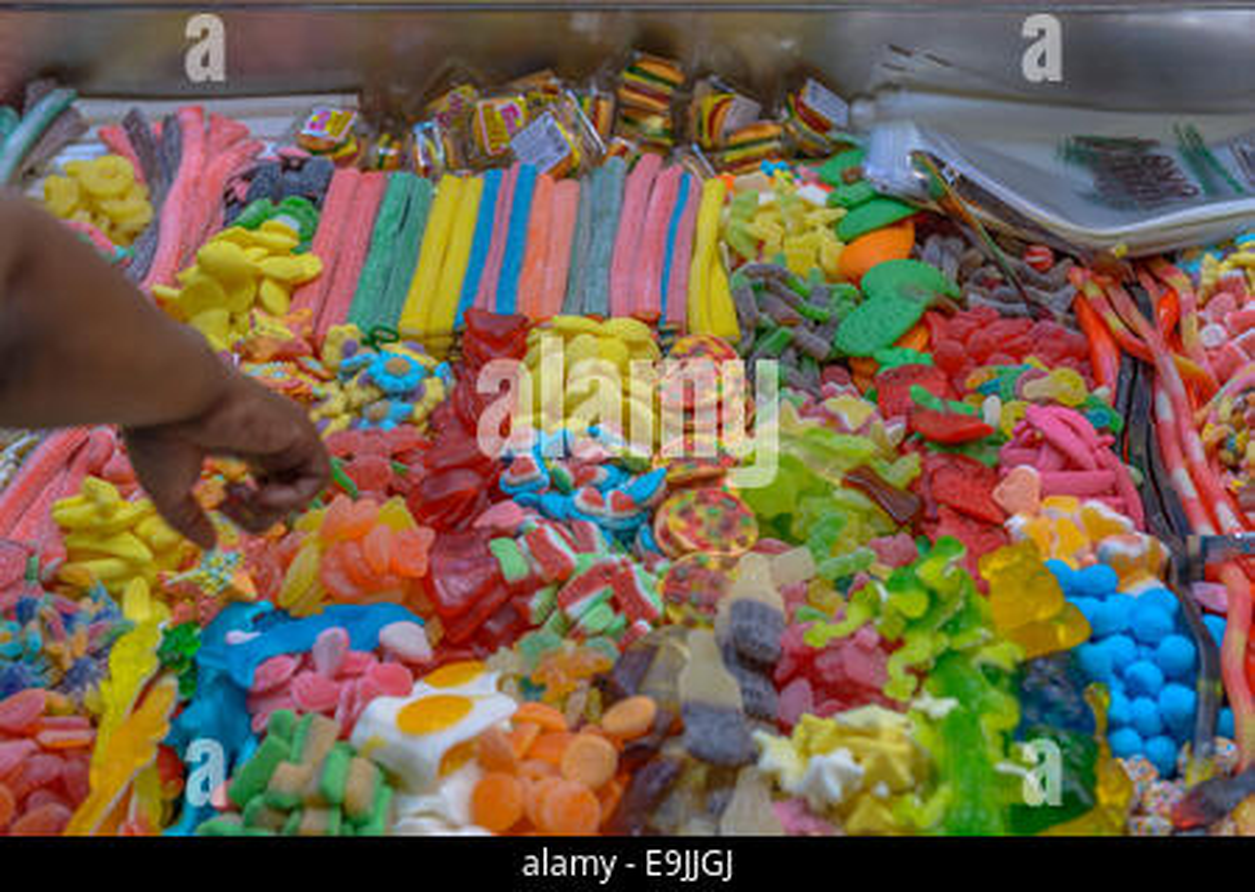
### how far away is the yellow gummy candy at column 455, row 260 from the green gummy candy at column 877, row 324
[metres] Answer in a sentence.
The green gummy candy at column 877, row 324 and the yellow gummy candy at column 455, row 260 sit about 0.248 metres from each other.

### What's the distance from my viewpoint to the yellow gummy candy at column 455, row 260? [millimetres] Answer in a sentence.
Looking through the camera, the yellow gummy candy at column 455, row 260 is about 1090 millimetres away.

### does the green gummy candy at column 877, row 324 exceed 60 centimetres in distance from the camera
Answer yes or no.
yes

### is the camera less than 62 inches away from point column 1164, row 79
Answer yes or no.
yes

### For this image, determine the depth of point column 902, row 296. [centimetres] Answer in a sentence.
Point column 902, row 296 is at a depth of 105.0 centimetres.

